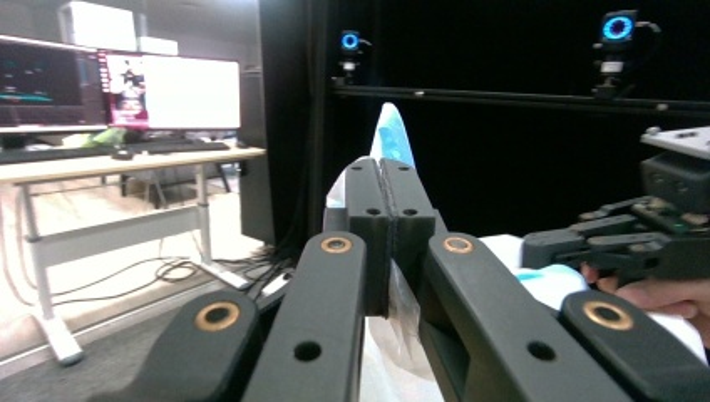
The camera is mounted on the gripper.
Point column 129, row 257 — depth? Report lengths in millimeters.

Approximately 2207 millimeters

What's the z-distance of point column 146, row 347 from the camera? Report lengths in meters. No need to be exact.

Approximately 1.45 meters

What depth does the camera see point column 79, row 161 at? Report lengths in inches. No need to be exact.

Approximately 53 inches

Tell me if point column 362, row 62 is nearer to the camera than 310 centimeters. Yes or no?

Yes

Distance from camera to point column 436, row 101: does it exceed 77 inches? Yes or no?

No

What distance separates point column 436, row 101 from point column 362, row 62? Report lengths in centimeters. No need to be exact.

Approximately 42 centimeters

